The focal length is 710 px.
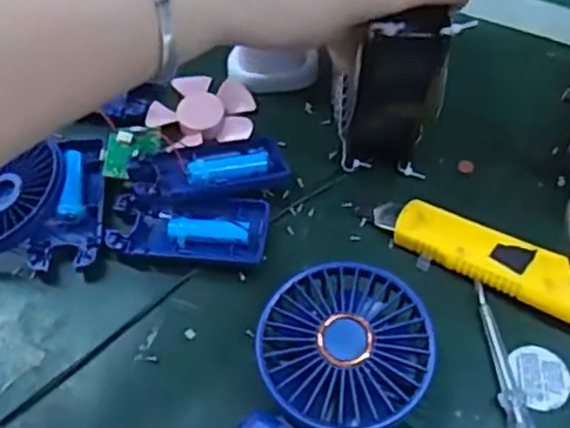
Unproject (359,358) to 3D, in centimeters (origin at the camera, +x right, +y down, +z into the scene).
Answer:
(3.6, 7.0, 34.7)

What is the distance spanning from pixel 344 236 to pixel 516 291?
0.103m

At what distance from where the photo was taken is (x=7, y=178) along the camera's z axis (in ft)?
1.437

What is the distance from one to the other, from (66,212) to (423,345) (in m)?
0.227

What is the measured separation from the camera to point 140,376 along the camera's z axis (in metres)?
0.389

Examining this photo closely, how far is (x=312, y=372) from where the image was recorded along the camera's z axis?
34.7 cm

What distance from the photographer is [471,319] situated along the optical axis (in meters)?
0.396

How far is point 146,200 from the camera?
438mm

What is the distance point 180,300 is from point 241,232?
54 millimetres

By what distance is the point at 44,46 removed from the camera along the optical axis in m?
0.261

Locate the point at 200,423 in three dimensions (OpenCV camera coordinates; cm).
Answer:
(-4.5, 11.1, 37.5)

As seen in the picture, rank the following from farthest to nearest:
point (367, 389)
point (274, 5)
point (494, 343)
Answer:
point (494, 343) > point (367, 389) > point (274, 5)

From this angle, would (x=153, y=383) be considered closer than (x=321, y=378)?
No

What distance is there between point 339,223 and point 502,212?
3.84 inches

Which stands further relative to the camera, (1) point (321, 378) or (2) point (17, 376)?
(2) point (17, 376)

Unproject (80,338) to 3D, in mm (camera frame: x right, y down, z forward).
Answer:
(-117, 71, 400)

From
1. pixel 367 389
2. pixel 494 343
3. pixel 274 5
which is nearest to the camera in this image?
pixel 274 5

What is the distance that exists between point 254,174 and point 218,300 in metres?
0.082

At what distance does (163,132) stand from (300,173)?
9.4 cm

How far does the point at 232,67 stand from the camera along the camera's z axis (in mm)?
494

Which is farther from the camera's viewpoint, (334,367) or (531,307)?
(531,307)

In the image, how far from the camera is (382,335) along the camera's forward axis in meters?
0.355

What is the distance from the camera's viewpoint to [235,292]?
41.3 cm
